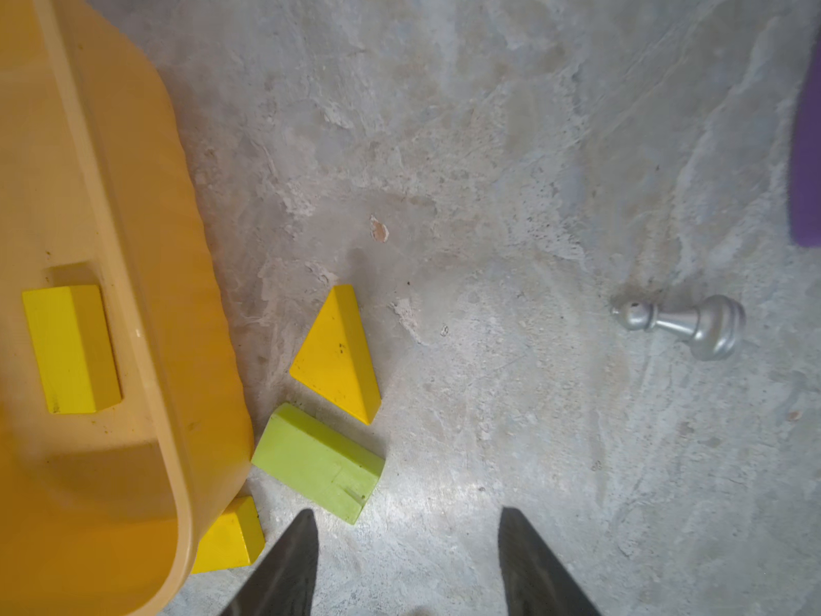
If air were blown at the orange-yellow tub at (x=75, y=505) from the outside inward toward the photo's middle, which way would the orange-yellow tub at (x=75, y=505) be pushed, left or right? -> right
Which border of the image, right or left, is farther from the yellow building block at (x=233, y=544)? -> right
